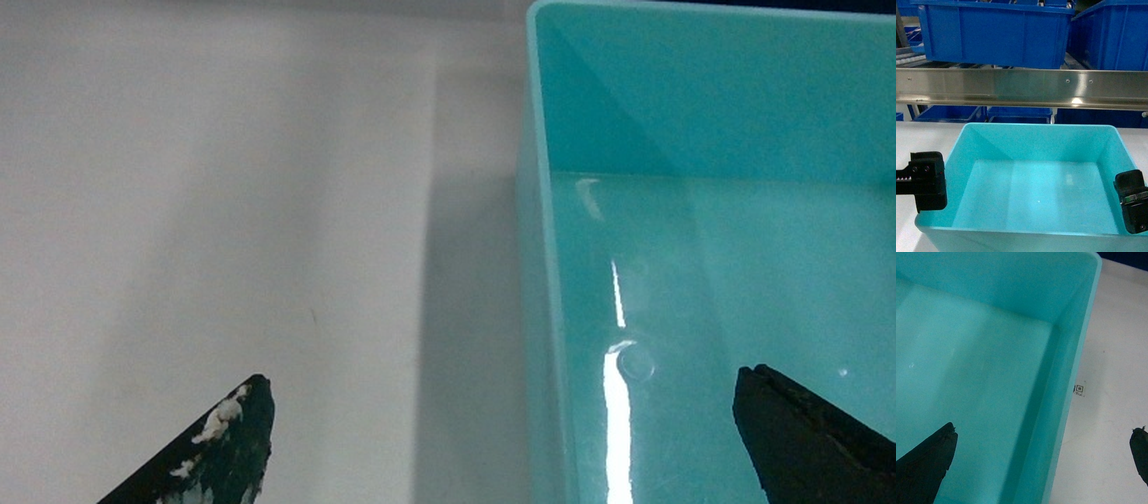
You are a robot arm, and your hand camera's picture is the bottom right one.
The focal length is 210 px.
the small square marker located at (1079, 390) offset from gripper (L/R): 5.4 centimetres right
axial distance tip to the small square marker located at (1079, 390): 13.9 centimetres
